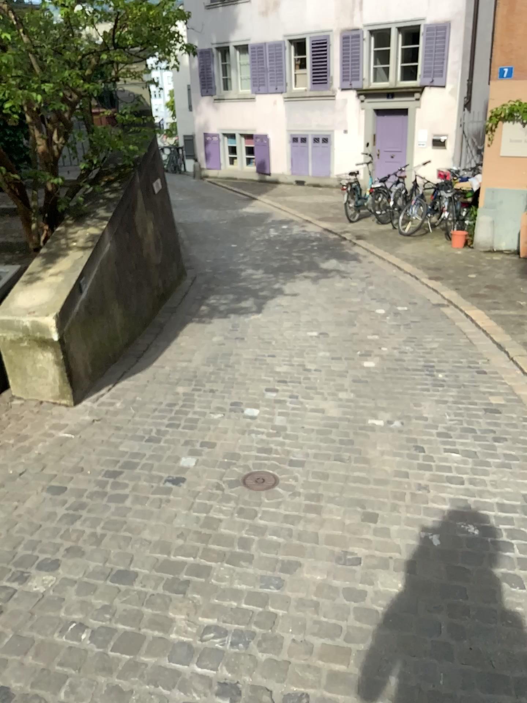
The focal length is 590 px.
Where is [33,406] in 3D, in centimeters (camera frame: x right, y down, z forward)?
(-146, 40, 373)

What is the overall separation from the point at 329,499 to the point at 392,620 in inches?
30.3

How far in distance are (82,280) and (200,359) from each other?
1.16 m

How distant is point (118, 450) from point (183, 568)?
1.06 meters

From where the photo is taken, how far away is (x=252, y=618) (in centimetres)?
203

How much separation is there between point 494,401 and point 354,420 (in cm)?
104

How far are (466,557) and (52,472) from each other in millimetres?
1982

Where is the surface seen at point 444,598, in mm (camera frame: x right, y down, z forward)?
(656, 916, 2111)

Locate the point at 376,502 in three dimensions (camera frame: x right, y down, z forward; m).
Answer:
(0.53, 0.73, 2.71)

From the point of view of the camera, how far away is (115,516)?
2.60m

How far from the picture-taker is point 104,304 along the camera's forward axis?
447 centimetres

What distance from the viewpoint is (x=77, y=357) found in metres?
3.78

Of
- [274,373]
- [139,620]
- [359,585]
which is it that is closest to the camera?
[139,620]

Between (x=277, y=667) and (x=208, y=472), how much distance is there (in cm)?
124

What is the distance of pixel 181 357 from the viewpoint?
4.71m

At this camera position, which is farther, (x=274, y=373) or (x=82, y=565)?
(x=274, y=373)

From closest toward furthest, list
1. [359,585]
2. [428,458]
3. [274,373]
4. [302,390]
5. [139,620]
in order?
[139,620]
[359,585]
[428,458]
[302,390]
[274,373]

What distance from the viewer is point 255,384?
417 cm

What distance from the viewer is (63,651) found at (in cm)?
190

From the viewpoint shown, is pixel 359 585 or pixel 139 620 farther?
pixel 359 585

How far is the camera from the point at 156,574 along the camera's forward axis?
2.25 meters

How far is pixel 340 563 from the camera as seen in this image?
90.7 inches
